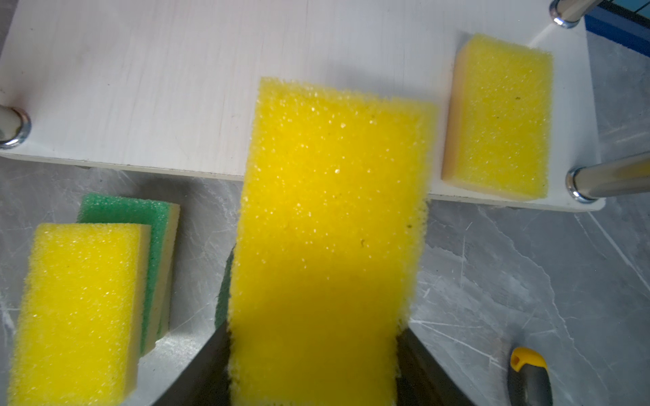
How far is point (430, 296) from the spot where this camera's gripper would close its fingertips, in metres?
0.191

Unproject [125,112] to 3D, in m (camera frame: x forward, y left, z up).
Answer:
(0.176, 0.148, 0.060)

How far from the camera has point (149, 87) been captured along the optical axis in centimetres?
18.0

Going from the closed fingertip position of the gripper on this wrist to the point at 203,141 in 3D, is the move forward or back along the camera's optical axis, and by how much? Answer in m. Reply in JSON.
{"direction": "forward", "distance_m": 0.082}

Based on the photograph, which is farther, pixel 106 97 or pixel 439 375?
pixel 106 97

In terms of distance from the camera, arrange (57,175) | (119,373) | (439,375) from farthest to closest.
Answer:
(57,175)
(119,373)
(439,375)

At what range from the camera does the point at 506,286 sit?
0.244 meters

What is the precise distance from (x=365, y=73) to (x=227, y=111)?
0.119 meters

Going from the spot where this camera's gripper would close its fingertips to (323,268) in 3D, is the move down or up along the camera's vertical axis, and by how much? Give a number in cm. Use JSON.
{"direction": "up", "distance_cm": 2.6}

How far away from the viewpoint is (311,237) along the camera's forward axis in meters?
0.083

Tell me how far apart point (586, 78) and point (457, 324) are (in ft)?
0.820

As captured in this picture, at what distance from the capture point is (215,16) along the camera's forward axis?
193mm

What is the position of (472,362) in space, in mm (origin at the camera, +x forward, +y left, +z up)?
(230, -156, -157)

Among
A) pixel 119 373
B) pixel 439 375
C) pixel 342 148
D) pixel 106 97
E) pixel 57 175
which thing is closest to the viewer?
pixel 439 375

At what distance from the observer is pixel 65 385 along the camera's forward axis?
0.487ft

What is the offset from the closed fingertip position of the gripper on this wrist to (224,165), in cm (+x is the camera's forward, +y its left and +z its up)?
(8.1, 7.0, 7.3)

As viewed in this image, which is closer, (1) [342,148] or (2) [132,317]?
(1) [342,148]

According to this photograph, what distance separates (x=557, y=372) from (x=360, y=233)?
1.041 feet

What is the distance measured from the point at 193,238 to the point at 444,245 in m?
0.262

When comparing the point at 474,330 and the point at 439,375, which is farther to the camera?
the point at 474,330

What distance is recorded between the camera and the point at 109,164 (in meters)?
0.173

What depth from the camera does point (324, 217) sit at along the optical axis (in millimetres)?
84

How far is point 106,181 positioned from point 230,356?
0.810 ft

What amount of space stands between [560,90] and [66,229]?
418mm

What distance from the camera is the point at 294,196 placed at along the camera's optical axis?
84 mm

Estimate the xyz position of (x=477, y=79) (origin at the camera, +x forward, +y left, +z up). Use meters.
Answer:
(0.176, -0.124, 0.085)

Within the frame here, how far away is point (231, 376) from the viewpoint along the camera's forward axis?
0.265 feet
